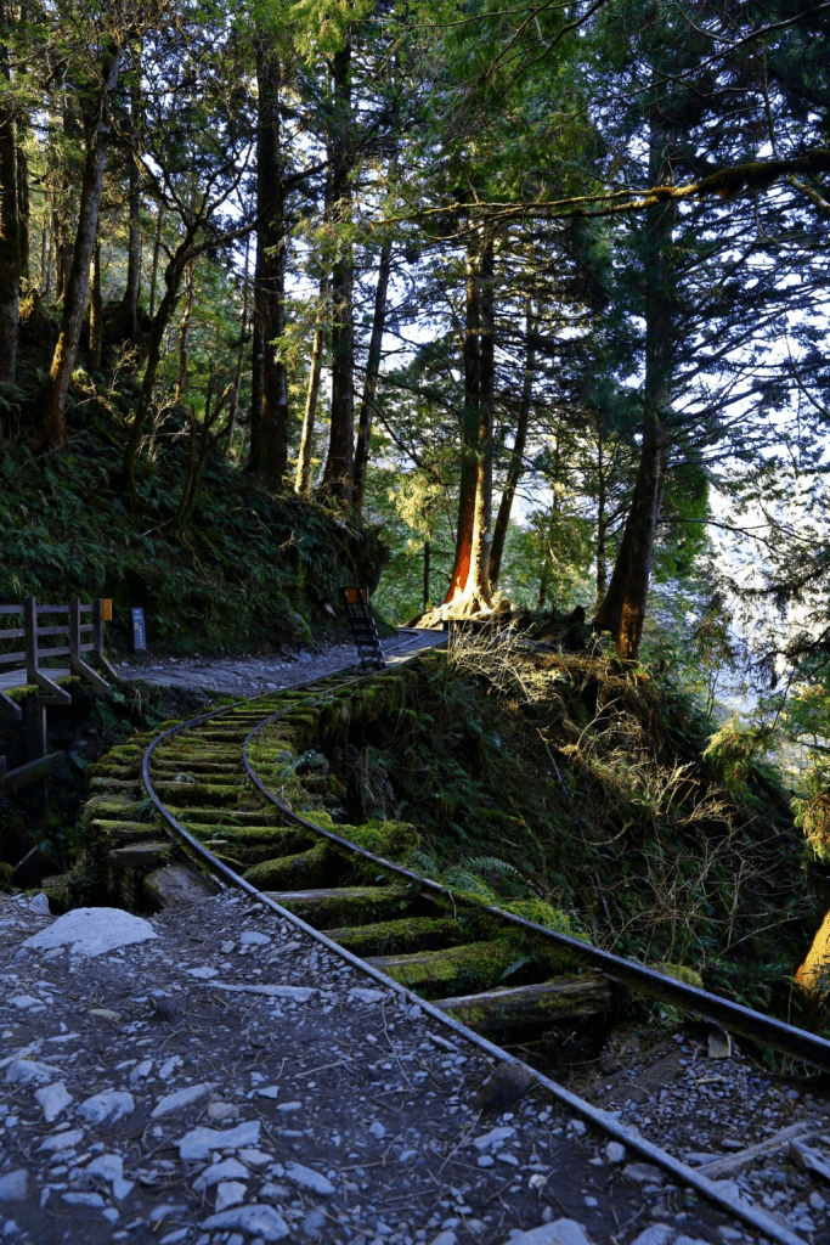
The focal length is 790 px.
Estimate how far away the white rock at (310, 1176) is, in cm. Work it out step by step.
Edge pixels: (285, 1169), (335, 1190)
Real size: about 14.7 cm
Apparent size = sqrt((335 - 285)^2 + (1190 - 1169)^2) = 54 px
Depth = focal length * real size / apparent size = 790 * 14.7 / 54 = 215.1 cm
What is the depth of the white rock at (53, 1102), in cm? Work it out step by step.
Edge pixels: (39, 1088), (54, 1120)
Real size: about 11.4 cm
Apparent size = sqrt((54 - 39)^2 + (1120 - 1088)^2) = 35 px
Depth = focal length * real size / apparent size = 790 * 11.4 / 35 = 257.3 cm
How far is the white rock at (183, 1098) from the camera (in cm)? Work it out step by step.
Edge pixels: (150, 1116), (216, 1085)
Real size: about 23.3 cm
Apparent size = sqrt((216 - 150)^2 + (1116 - 1085)^2) = 73 px
Depth = focal length * real size / apparent size = 790 * 23.3 / 73 = 252.2 cm
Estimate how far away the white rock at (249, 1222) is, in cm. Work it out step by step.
Edge pixels: (204, 1220), (289, 1233)
Real size: about 21.4 cm
Apparent size = sqrt((289 - 204)^2 + (1233 - 1220)^2) = 86 px
Depth = focal length * real size / apparent size = 790 * 21.4 / 86 = 196.6 cm
